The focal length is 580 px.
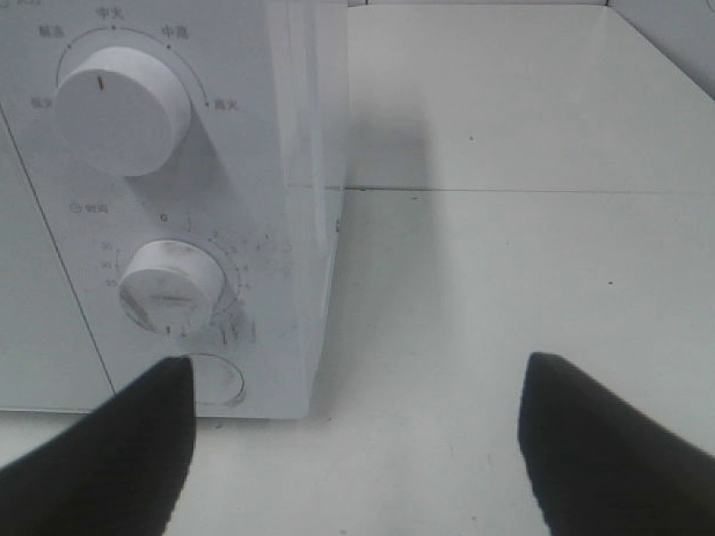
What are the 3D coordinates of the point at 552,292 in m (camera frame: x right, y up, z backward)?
(0.135, -0.017, -0.405)

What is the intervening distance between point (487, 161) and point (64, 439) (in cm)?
51.6

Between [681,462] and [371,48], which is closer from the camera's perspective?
[681,462]

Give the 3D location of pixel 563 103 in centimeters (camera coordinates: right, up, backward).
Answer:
(23.8, 19.0, -66.4)

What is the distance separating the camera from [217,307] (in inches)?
9.74

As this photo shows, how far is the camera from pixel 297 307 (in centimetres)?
24.8

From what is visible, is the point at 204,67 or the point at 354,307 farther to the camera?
the point at 354,307

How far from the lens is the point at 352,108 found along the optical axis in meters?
0.655

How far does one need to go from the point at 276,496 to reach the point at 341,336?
112 millimetres

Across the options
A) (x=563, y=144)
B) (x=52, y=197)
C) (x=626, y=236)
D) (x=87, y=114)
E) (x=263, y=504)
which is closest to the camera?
(x=87, y=114)

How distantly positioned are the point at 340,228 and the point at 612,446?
0.389 meters

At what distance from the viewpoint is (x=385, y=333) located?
371 mm

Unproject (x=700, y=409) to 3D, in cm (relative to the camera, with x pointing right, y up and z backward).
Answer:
(18.8, -7.7, -32.5)

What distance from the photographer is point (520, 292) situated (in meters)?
0.405

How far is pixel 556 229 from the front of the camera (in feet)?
1.525

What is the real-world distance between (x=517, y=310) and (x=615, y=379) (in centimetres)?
7.3

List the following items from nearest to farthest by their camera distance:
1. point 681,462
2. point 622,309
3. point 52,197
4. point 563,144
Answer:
1. point 681,462
2. point 52,197
3. point 622,309
4. point 563,144

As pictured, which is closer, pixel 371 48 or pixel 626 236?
pixel 626 236

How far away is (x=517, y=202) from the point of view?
0.499m

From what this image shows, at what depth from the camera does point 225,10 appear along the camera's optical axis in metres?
0.172

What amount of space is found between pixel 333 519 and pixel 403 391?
0.084 metres

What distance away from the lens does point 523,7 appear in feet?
3.270

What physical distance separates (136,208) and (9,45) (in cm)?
6.6
